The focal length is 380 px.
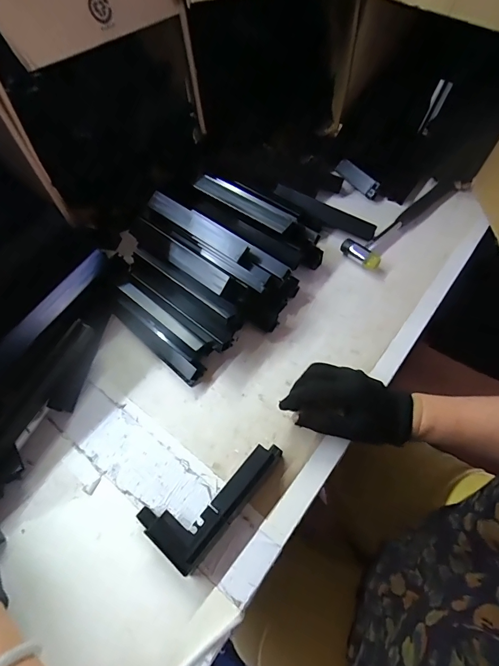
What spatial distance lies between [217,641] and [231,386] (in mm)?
251

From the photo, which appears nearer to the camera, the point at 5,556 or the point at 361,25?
the point at 5,556

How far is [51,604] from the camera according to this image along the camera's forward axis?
36.5 centimetres

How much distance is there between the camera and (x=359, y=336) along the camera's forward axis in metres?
0.511

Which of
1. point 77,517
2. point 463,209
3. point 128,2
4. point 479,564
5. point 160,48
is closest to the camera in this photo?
point 479,564

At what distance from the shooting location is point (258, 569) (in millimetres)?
376

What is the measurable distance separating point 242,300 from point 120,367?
18.3 centimetres

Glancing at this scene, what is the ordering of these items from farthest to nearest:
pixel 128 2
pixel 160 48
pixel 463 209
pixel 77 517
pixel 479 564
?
pixel 463 209 → pixel 160 48 → pixel 128 2 → pixel 77 517 → pixel 479 564

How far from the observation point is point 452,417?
396 mm

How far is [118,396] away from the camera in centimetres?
48.0

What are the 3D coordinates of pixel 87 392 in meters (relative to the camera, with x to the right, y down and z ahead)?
(-0.208, 0.077, 0.485)

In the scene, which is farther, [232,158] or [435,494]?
[232,158]

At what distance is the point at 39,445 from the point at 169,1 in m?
0.603

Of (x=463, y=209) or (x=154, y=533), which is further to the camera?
(x=463, y=209)

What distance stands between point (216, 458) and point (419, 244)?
431 millimetres

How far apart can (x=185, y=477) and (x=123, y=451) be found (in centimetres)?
8.1

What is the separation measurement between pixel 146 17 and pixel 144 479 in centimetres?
58.3

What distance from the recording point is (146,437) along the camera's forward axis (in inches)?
17.81

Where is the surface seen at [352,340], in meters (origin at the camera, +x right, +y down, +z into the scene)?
(0.137, 0.010, 0.506)

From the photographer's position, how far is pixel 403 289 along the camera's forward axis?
1.827 feet

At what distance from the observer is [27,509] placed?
414 millimetres

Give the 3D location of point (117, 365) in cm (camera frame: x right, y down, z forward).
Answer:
(-17.4, 4.2, 49.9)

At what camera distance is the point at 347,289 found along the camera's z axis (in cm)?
54.8
